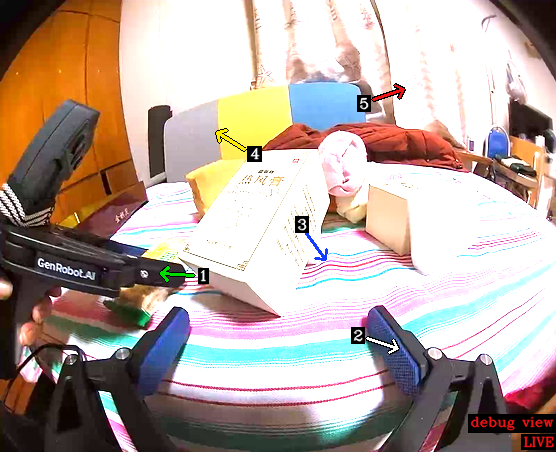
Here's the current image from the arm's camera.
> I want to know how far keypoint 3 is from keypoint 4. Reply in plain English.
Roughly 1.066 m in a straight line.
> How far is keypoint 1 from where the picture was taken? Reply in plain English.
Maybe 0.124 m.
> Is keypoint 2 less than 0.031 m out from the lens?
no
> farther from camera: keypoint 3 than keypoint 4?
no
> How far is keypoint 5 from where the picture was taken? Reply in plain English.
I'd say 0.788 m.
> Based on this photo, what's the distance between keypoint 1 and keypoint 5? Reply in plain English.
Somewhere around 1.333 m.
